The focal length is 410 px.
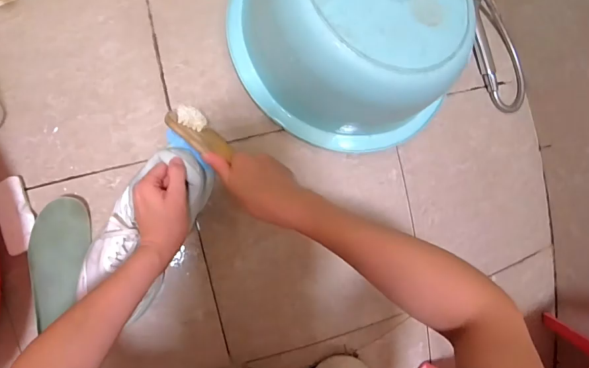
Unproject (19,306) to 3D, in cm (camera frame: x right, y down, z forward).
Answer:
(-39.5, 18.8, 48.1)

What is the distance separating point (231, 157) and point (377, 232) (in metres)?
0.204

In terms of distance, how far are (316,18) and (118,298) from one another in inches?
14.12

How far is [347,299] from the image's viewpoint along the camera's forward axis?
1.971 feet

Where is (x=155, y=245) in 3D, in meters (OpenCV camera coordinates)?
(-0.147, 0.068, 0.417)

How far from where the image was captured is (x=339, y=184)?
23.89 inches

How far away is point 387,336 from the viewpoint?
616 mm

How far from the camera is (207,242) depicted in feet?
1.826

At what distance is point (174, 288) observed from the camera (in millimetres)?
541

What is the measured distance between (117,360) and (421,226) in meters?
0.507

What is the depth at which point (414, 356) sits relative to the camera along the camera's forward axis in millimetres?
629

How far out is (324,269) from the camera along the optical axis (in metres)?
0.599

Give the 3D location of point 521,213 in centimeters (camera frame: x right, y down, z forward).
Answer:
(42.9, 5.7, 68.0)

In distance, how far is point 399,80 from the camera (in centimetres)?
45.0

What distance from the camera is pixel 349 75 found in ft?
1.504
